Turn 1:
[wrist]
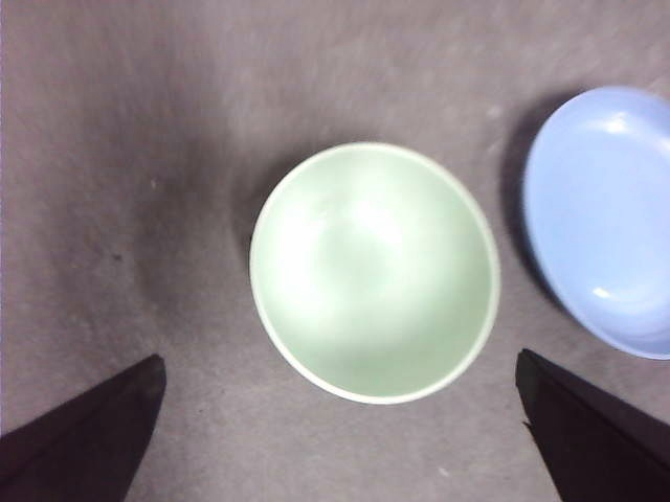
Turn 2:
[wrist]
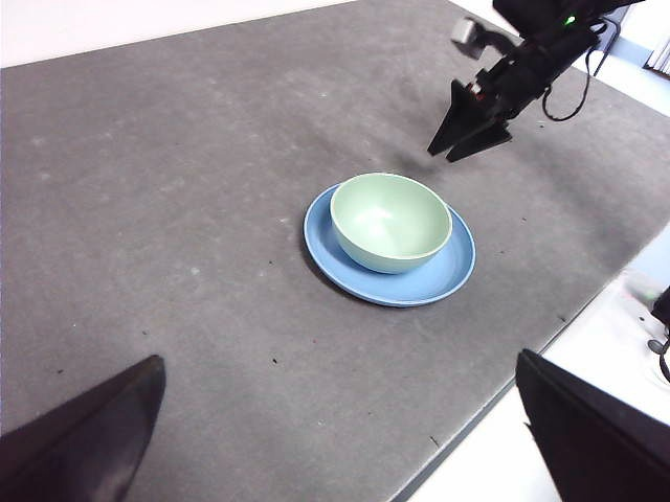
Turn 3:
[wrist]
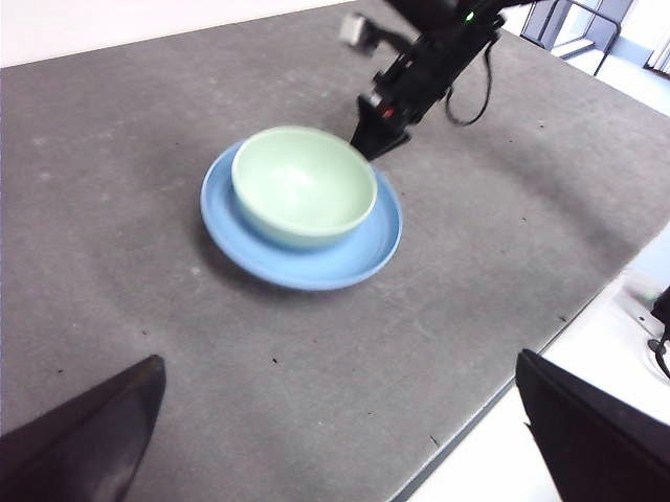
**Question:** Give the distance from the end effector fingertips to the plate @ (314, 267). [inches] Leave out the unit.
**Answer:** 14.5

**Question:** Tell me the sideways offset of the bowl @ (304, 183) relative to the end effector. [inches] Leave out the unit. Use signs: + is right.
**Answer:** -1.8

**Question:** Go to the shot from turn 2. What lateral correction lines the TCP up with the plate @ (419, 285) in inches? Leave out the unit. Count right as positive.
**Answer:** 3.3

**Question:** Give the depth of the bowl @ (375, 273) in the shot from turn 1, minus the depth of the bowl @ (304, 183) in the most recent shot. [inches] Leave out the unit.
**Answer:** -9.2

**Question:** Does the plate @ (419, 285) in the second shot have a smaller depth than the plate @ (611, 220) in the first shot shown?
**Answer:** No

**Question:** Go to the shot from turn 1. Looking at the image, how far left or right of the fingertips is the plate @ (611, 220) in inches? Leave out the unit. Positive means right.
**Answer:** 7.8

